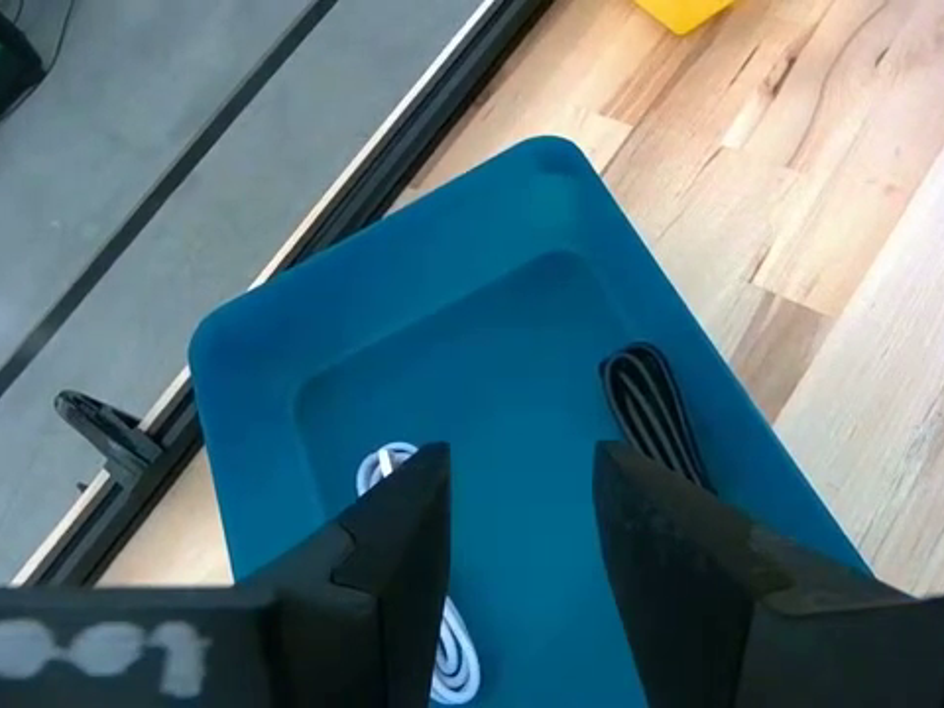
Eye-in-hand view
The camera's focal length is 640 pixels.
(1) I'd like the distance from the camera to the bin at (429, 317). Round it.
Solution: Looking through the camera, the bin at (429, 317) is about 13 inches away.
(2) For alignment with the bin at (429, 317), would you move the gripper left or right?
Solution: Relative to my fingers, the bin at (429, 317) is on my left.
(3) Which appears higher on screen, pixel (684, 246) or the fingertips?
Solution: In the image, pixel (684, 246) appears higher than the fingertips.
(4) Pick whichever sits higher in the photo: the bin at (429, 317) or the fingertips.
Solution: In the photo, the bin at (429, 317) appears higher than the fingertips.
